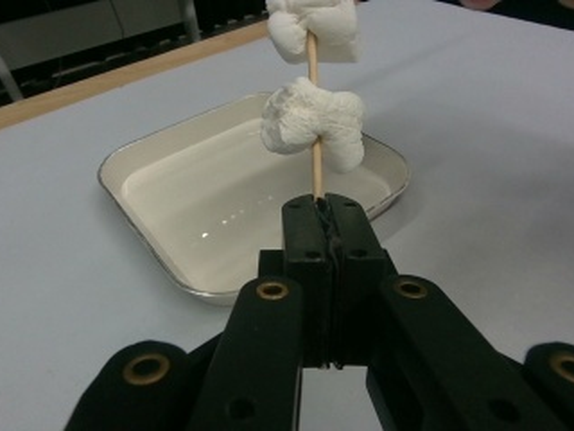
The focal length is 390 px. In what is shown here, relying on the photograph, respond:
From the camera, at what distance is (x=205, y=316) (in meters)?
0.181

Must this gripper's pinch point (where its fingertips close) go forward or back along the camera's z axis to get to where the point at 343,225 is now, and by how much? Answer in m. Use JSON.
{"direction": "back", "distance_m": 0.023}

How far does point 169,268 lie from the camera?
7.10 inches

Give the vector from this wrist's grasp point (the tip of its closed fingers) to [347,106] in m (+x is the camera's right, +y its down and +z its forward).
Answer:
(0.012, -0.043, 0.020)

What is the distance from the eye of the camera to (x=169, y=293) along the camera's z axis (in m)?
0.192

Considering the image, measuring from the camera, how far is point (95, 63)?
1844 millimetres

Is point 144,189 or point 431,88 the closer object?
point 144,189

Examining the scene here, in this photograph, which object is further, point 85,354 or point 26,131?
point 26,131

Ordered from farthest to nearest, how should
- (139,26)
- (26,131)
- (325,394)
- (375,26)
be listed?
(139,26) → (375,26) → (26,131) → (325,394)

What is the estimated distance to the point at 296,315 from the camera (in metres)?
0.066

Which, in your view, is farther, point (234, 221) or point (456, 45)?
point (456, 45)

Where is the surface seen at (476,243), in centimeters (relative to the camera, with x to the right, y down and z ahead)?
(10.1, 1.5, 20.8)

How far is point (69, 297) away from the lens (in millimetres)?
192

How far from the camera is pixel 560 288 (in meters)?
0.186

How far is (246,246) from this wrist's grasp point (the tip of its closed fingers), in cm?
10.2

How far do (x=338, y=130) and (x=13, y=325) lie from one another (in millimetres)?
175

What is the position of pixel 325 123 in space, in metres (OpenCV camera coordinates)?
(0.013, -0.031, 0.131)

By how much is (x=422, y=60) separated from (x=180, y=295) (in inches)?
12.68

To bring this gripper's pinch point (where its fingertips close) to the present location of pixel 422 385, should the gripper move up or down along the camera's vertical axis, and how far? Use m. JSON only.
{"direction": "down", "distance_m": 0.018}

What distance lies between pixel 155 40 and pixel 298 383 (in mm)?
2226

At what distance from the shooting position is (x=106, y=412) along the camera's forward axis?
0.049m

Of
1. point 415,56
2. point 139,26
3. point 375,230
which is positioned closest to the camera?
point 375,230

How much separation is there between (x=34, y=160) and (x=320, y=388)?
0.257 m

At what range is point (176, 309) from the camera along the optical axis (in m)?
0.185

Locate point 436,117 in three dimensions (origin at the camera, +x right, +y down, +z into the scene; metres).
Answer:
(0.115, -0.075, 0.300)

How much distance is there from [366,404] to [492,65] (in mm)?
339

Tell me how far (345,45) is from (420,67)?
26.8 centimetres
